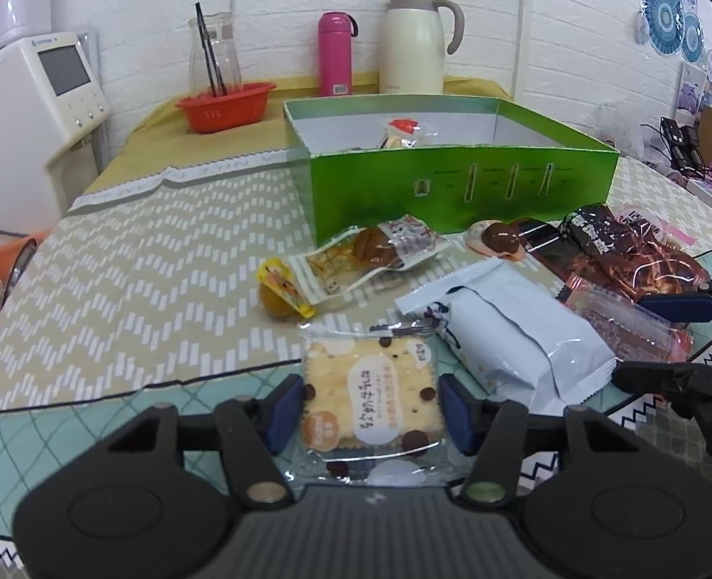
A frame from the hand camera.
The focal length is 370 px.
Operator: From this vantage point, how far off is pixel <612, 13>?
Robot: Close to 26.6 inches.
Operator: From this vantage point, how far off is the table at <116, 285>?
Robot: Close to 9.2 inches.
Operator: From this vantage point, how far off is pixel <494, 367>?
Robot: Close to 5.9 inches.
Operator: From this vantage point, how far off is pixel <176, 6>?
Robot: Close to 20.1 inches.
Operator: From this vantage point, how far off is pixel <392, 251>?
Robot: Close to 8.6 inches.
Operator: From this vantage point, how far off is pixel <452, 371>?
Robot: Close to 6.9 inches.
